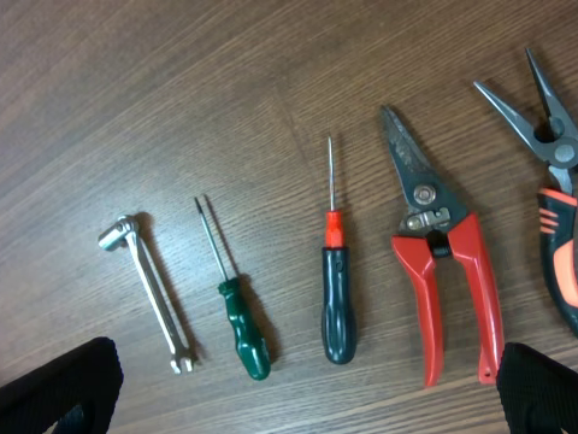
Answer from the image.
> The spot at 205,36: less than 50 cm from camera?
Yep.
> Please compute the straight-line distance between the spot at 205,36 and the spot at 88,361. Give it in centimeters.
Straight line: 25.3 cm.
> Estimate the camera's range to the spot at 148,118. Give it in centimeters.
The depth is 30.4 cm.
